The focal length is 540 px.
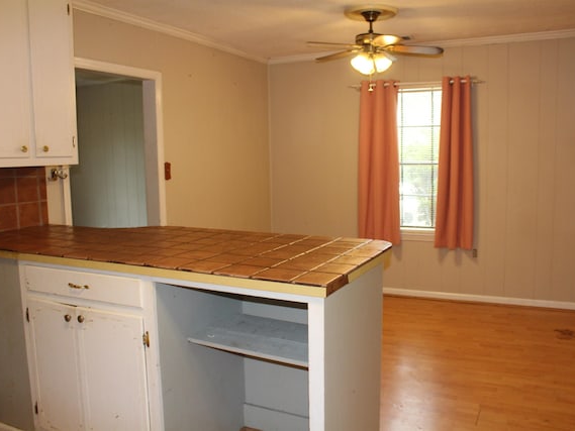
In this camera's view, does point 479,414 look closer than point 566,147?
Yes

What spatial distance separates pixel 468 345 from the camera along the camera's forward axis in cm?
388

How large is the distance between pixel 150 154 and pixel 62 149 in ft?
3.86

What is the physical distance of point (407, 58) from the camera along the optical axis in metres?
4.95

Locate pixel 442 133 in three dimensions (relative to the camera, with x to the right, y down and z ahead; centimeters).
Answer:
(138, -73, 479)

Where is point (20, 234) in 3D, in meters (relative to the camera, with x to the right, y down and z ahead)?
(-1.44, 0.10, 2.92)

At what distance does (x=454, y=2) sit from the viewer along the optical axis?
3563mm

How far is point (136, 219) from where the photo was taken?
20.3 ft

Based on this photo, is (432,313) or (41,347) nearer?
(41,347)

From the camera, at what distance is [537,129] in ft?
15.1

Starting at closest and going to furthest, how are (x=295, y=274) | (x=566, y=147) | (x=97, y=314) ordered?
(x=295, y=274) → (x=97, y=314) → (x=566, y=147)

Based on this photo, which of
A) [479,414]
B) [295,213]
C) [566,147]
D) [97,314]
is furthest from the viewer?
[295,213]

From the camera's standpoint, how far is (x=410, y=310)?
4.76 metres

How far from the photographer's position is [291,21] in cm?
399

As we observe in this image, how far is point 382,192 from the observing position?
16.8ft

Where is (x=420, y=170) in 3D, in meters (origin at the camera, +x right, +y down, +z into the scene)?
(1.28, -0.44, 5.15)

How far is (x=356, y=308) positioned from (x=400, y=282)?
10.9 feet

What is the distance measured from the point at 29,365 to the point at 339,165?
356cm

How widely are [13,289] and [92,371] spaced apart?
0.59 m

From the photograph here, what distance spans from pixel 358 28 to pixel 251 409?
2969mm

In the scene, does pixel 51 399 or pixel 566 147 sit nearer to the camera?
pixel 51 399

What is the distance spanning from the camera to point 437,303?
16.3ft

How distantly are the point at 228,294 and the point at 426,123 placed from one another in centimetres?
325
